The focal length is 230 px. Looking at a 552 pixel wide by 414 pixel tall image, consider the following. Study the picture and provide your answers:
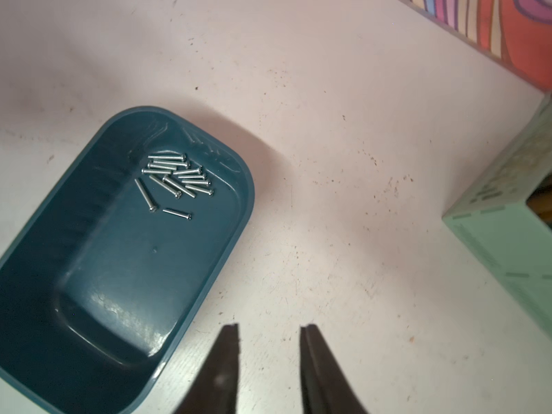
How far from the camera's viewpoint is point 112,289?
252 mm

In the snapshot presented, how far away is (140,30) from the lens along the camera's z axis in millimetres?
315

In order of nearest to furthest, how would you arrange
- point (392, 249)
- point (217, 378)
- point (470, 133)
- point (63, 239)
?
point (217, 378), point (63, 239), point (392, 249), point (470, 133)

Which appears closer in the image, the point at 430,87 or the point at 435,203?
the point at 435,203

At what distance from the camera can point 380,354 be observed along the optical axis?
25.8 centimetres

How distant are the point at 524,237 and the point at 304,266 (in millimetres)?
212

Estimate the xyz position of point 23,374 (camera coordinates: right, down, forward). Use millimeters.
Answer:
(-203, 126, 188)

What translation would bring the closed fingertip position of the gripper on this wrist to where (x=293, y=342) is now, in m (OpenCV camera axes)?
(0.018, 0.087, 0.159)

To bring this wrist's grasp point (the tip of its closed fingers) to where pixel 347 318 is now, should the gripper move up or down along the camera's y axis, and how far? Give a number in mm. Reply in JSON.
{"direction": "down", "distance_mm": 67}

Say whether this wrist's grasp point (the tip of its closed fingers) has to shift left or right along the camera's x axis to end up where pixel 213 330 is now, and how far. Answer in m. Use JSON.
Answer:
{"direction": "left", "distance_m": 0.069}

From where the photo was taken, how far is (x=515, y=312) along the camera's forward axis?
277 millimetres

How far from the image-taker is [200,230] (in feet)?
0.89

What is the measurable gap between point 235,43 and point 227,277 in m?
0.29

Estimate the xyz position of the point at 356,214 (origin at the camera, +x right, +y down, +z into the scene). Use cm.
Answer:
(9.9, 0.9, 28.6)

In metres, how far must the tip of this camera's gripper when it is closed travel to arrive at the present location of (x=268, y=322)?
0.17

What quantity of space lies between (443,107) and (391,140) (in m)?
0.10

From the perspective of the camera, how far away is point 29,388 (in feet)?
0.59

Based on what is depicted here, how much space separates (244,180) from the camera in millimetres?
237

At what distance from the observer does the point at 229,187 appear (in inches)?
11.06

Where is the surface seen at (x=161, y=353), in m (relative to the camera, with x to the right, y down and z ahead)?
(-0.119, 0.141, 0.241)

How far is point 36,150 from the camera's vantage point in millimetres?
275

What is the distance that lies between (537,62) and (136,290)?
60.3 centimetres

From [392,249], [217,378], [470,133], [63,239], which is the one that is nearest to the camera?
[217,378]

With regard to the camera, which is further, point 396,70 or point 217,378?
point 396,70

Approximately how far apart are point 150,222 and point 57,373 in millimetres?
144

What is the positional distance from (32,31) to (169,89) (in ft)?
0.64

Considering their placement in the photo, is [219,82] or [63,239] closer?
[63,239]
